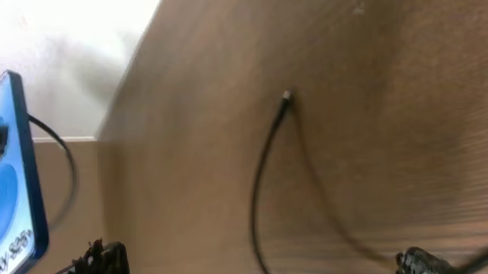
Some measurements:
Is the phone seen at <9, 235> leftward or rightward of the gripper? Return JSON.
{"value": "left"}
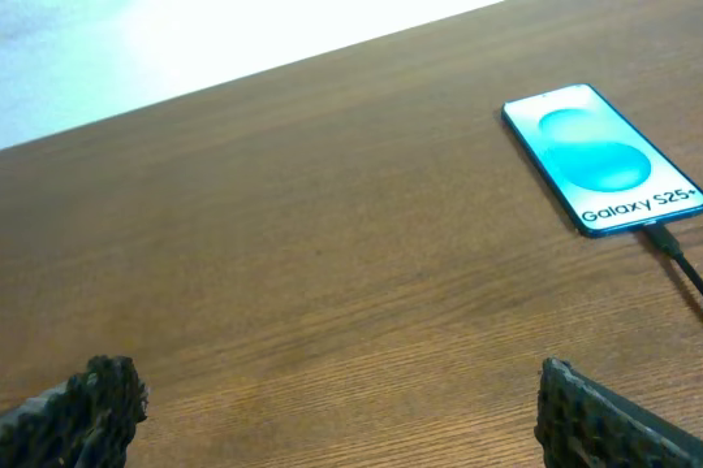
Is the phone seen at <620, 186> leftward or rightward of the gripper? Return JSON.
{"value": "right"}
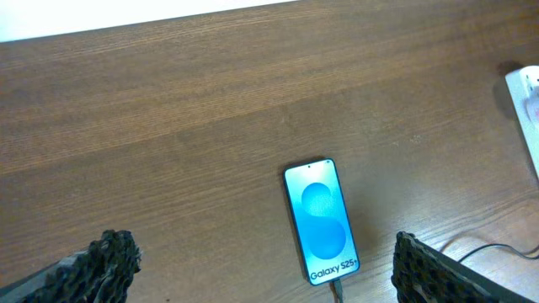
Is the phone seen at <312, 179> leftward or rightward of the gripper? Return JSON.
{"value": "right"}
